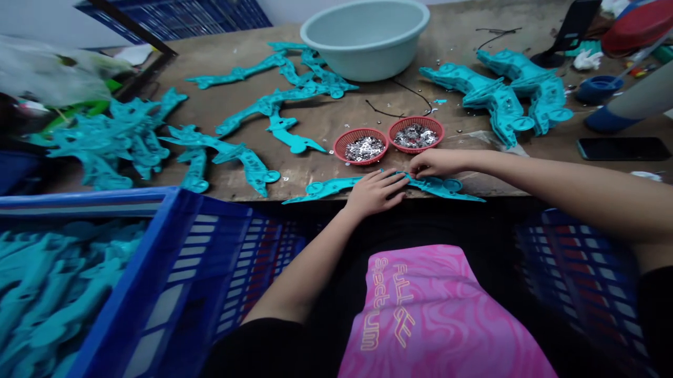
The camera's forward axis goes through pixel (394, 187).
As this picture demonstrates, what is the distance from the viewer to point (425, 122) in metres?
0.45

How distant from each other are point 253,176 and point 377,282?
17.61 inches

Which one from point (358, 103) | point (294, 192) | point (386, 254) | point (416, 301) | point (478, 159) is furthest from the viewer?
point (358, 103)

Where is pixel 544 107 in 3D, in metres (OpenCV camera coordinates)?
(0.345, -0.244, 0.390)

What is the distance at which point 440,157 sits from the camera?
0.30 metres

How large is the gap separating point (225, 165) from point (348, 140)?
375 millimetres

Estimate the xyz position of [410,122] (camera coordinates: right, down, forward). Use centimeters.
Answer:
(4.1, -23.3, 45.7)

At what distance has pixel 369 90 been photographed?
557 mm

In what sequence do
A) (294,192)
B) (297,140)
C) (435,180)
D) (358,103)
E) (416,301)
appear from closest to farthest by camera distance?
(416,301) < (435,180) < (294,192) < (297,140) < (358,103)

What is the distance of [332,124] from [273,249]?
54.5cm

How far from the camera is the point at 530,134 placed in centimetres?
42.8

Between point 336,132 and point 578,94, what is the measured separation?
0.67m

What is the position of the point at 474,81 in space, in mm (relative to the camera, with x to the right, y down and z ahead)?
(206, -365, 442)

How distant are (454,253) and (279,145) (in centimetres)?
58.1

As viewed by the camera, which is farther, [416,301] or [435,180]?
[435,180]

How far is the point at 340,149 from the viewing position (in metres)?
0.46

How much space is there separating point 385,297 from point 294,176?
40.7 cm

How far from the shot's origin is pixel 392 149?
449 millimetres

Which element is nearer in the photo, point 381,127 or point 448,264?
point 448,264

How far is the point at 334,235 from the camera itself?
32.6 cm

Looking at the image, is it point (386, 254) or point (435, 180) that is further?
point (435, 180)

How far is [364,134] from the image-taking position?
0.46 m

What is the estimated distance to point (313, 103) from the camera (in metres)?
0.56
